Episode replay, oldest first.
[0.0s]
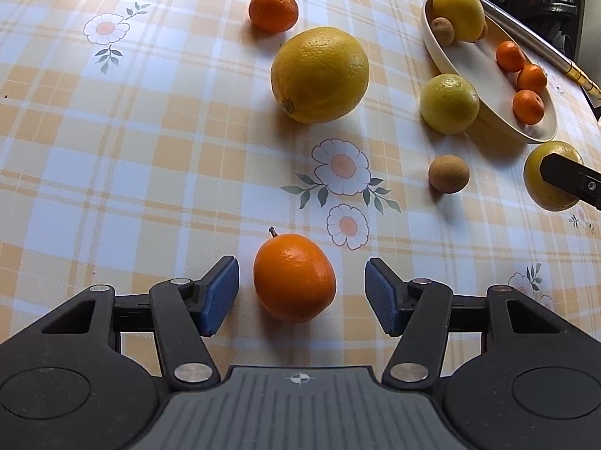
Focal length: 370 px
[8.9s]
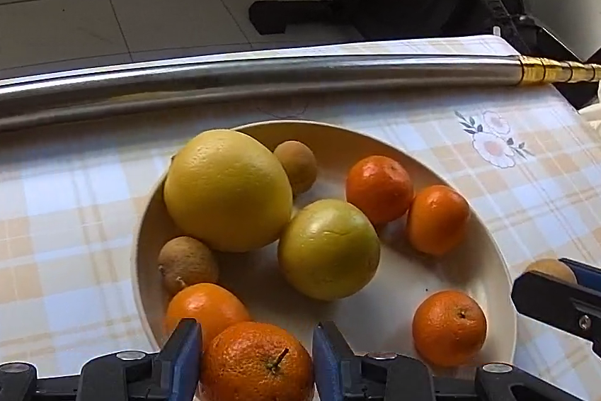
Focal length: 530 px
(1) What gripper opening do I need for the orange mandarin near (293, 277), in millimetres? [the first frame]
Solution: about 36 millimeters
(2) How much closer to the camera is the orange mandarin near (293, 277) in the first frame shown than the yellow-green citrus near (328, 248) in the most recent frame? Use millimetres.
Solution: 92 millimeters
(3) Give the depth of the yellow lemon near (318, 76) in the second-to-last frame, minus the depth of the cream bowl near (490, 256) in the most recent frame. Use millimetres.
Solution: -88 millimeters
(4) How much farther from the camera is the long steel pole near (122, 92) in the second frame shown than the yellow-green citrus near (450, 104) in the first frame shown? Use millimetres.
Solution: 56 millimeters
